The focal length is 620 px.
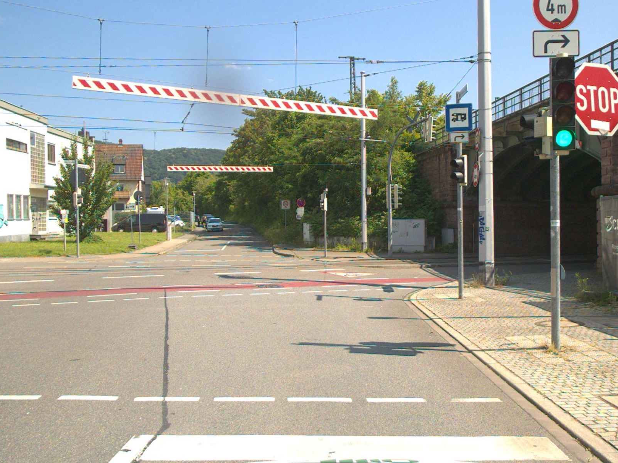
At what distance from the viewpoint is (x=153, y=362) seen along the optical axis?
725 centimetres

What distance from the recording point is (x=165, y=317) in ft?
35.7

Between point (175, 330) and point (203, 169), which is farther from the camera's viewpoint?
point (203, 169)

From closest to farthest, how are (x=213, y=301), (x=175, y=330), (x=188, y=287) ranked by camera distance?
1. (x=175, y=330)
2. (x=213, y=301)
3. (x=188, y=287)

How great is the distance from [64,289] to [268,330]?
7.83 meters

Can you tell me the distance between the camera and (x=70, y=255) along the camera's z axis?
100ft

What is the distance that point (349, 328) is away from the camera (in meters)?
9.96

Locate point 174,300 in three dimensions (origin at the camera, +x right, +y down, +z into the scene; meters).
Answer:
(-2.79, 1.37, 13.07)

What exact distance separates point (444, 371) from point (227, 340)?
3.21 meters

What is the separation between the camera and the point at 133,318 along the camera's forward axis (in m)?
10.6

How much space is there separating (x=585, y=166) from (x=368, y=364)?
29.9 meters

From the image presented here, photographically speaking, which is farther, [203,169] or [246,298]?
[203,169]

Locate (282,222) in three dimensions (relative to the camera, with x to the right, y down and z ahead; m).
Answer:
(-2.23, -0.68, 51.94)

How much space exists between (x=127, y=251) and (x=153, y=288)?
18.7 metres

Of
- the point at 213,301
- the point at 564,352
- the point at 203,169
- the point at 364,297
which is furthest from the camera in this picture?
the point at 203,169

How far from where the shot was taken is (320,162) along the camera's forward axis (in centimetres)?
4022

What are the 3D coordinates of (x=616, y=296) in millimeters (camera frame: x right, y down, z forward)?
(5752, 1153, 11443)

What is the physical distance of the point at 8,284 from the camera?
16898 mm

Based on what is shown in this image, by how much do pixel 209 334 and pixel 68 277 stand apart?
1125cm

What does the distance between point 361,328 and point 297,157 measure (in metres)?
32.0

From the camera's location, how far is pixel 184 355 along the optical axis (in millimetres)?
7723

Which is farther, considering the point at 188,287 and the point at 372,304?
the point at 188,287

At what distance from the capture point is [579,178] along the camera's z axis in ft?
120
